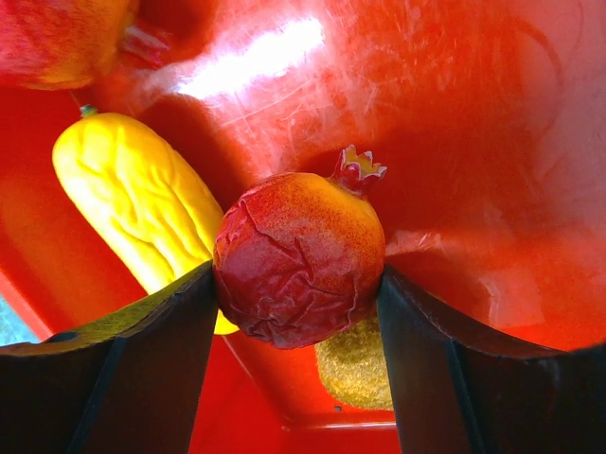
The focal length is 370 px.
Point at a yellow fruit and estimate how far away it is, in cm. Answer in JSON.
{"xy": [148, 203], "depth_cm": 15.3}
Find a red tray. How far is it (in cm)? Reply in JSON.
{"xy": [478, 101], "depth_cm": 13.7}
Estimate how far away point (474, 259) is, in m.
0.166
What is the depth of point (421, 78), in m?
0.139
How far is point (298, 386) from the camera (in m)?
0.240
